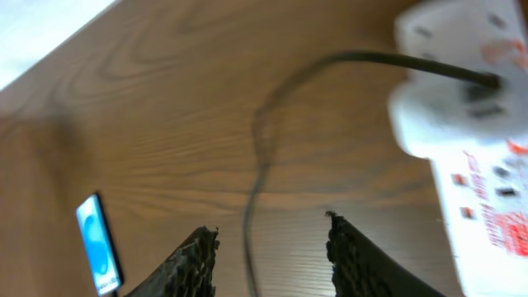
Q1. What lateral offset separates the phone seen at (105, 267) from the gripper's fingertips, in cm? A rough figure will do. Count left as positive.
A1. 25

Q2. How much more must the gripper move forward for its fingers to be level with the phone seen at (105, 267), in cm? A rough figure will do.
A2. 23

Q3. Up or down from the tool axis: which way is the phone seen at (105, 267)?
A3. down

